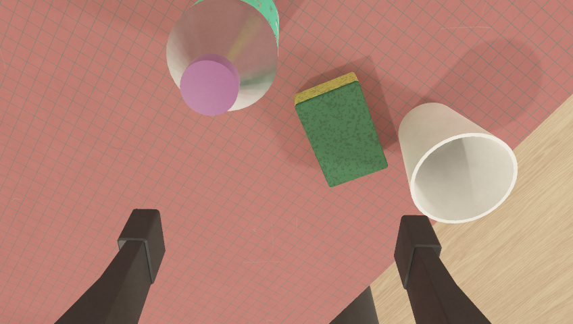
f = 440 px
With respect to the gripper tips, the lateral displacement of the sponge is 5 centimeters to the right.
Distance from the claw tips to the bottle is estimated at 13 centimeters.
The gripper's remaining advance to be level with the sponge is 26 centimeters.
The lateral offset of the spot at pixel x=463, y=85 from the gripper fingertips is 17 centimeters to the right.
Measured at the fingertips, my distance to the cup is 33 centimeters.
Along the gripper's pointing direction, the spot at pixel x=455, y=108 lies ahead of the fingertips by 29 centimeters.
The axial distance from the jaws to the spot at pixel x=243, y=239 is 29 centimeters.
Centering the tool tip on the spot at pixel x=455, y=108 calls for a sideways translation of 17 centimeters to the right.
